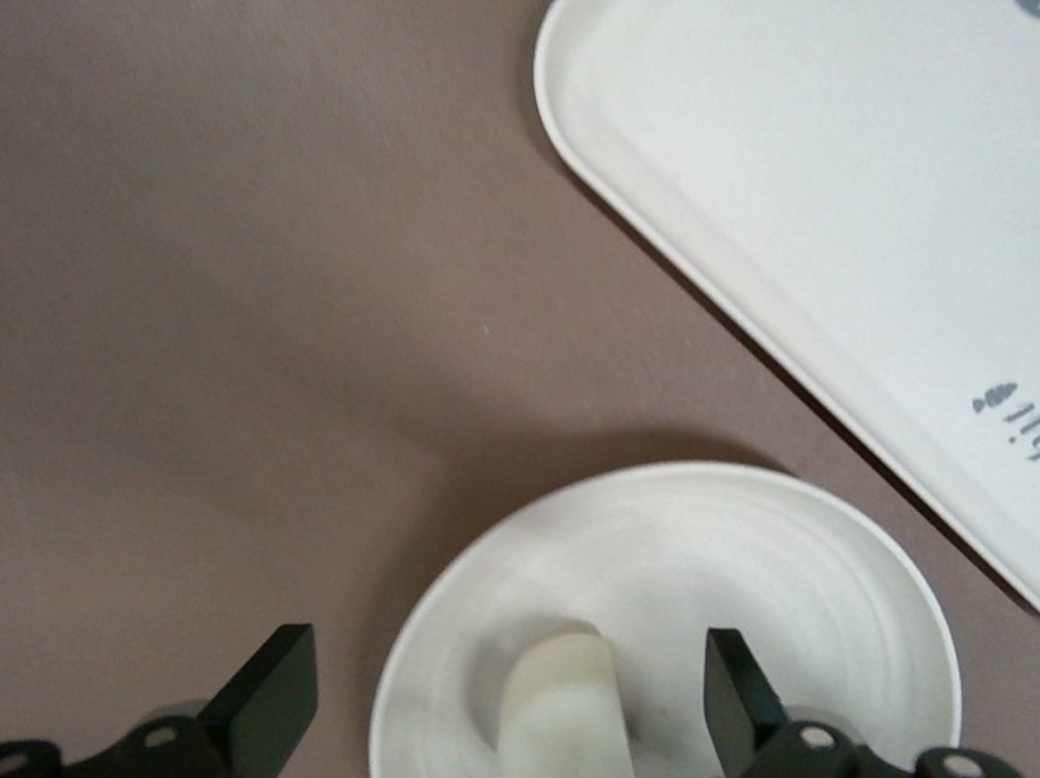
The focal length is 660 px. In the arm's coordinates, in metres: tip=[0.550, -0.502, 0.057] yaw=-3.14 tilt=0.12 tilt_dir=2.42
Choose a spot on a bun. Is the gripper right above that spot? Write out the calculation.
Bun: pixel (564, 734)
Going straight down, the gripper lands at: (504, 575)
Offset right in the picture ~ 0.016 m
Offset up in the picture ~ -0.039 m
Picture right, in the arm's axes = (cos(yaw), sin(yaw)) = (cos(-3.14), sin(-3.14)) = (-1.000, -0.002)
Picture up, in the arm's axes = (-sin(yaw), cos(yaw)) = (0.002, -1.000)
Move = offset right * picture right + offset up * picture up = 0.016 * (-1.000, -0.002) + (-0.039) * (0.002, -1.000) = (-0.016, 0.039) m
New position = tip + move = (0.550, -0.502) + (-0.016, 0.039) = (0.534, -0.463) m
Length of the move = sqrt((-0.016)**2 + 0.039**2) = 0.042 m
Lined up (within 0.02 m)? 0.042 >= 0.02, so no
